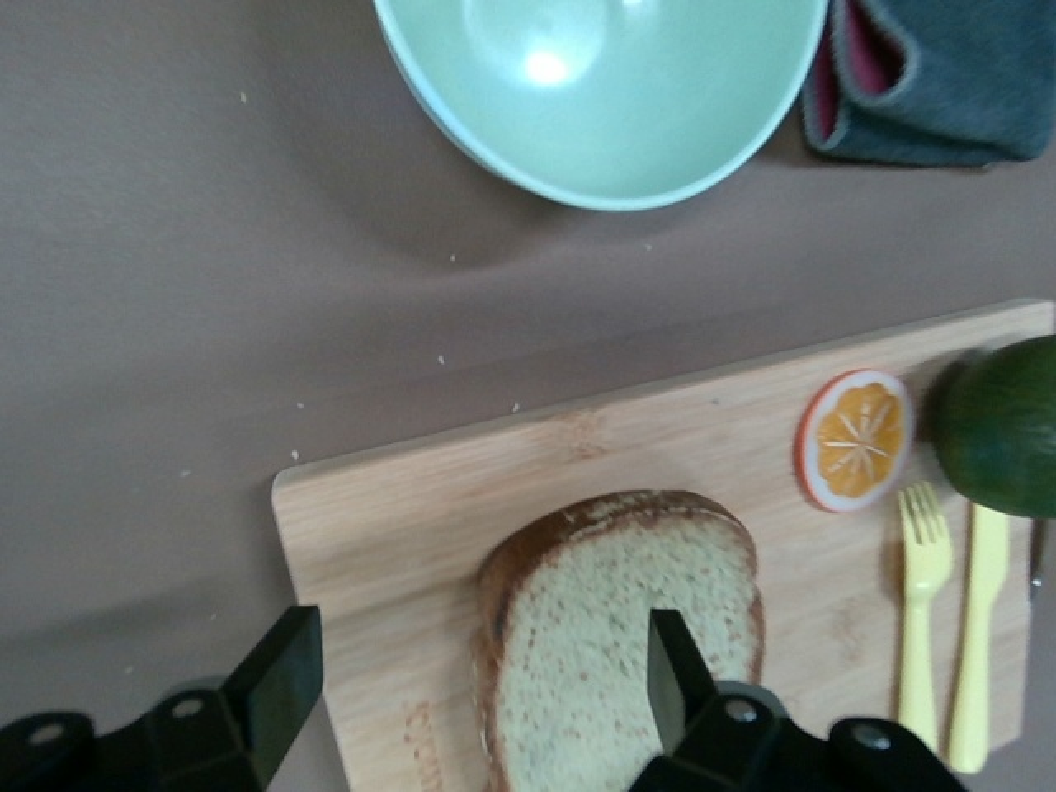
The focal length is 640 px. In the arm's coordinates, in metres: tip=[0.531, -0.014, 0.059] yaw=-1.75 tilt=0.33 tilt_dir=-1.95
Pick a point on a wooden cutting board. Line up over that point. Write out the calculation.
Wooden cutting board: at (413, 495)
Going straight down, the gripper lands at: (450, 556)
Gap right in the image ≈ -0.011 m
Gap up in the image ≈ 0.022 m
Image right, in the arm's axes = (cos(yaw), sin(yaw)) = (cos(-1.75), sin(-1.75)) = (-0.178, -0.984)
Image up, in the arm's axes = (-sin(yaw), cos(yaw)) = (0.984, -0.178)
Move = gap right × image right + gap up × image up = -0.011 × (-0.178, -0.984) + 0.022 × (0.984, -0.178) = (0.024, 0.007) m
Target = tip + move = (0.531, -0.014) + (0.024, 0.007) = (0.555, -0.007) m
Length of the move = √(0.024² + 0.007²) = 0.025 m
Lined up before moving (within 0.02 m)? 0.025 ≥ 0.02, so no
